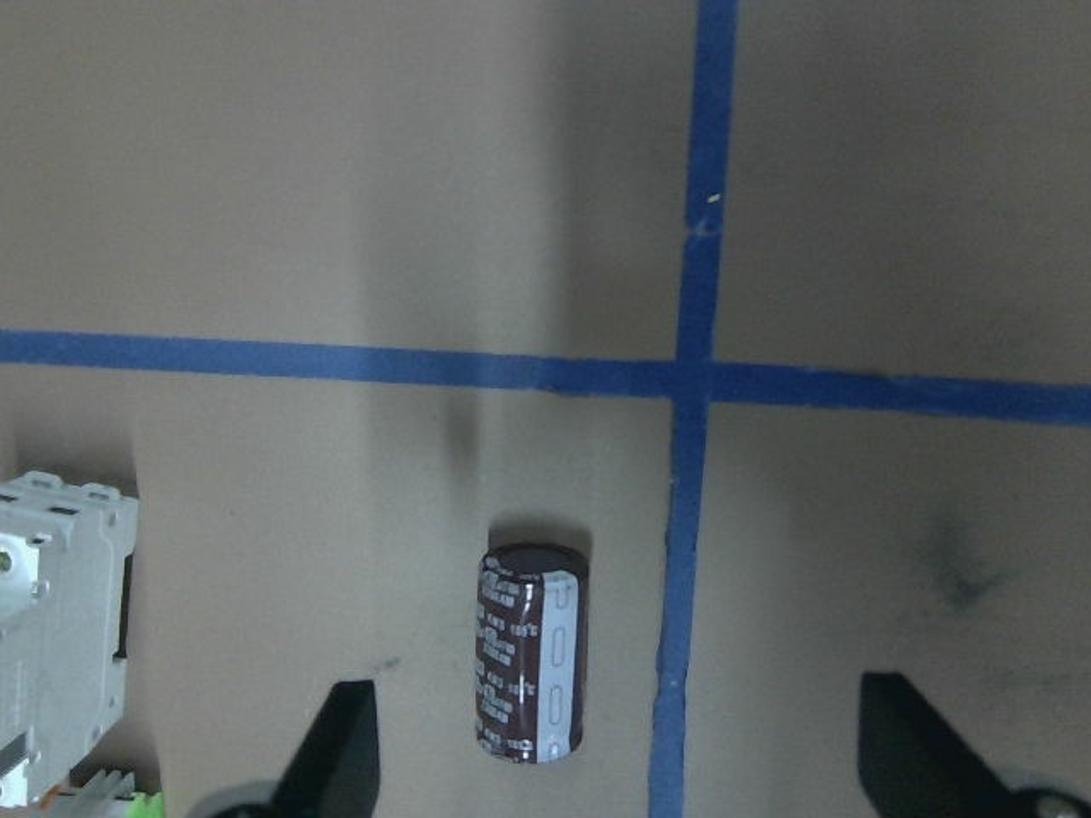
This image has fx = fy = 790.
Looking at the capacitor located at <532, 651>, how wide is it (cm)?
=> From the image, the width of the capacitor located at <532, 651> is estimated at 2.8 centimeters.
